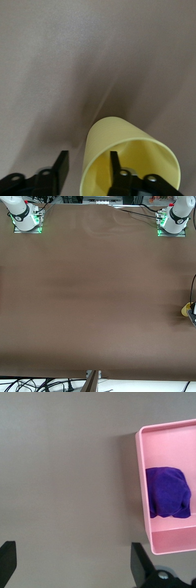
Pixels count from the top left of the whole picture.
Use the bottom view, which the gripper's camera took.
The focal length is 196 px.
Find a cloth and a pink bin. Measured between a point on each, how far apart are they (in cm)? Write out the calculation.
Cloth: pixel (168, 492), depth ≈ 51.6 cm
Pink bin: pixel (145, 505), depth ≈ 49.7 cm
Gap across the image ≈ 7.2 cm
Depth gap = 51.6 - 49.7 = 1.9 cm
Straight-line distance = √(gap across the image² + depth gap²) = √(7.2² + 1.9²) = 7.4 cm
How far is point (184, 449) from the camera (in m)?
0.542
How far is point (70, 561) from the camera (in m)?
0.619
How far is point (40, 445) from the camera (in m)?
0.556
